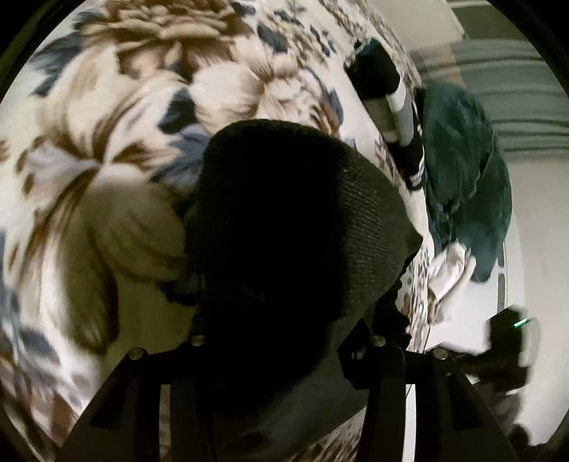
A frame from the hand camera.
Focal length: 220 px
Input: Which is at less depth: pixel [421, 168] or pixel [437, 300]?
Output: pixel [421, 168]
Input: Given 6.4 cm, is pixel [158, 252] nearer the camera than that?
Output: No.
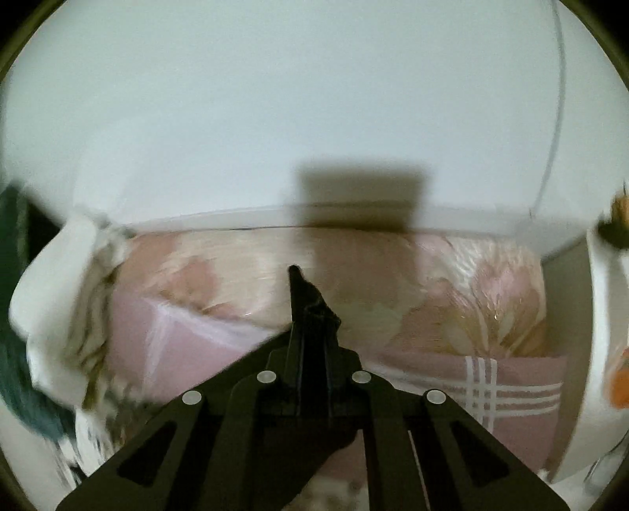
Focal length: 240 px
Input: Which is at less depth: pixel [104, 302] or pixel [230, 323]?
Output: pixel [230, 323]
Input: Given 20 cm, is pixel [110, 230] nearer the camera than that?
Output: No.
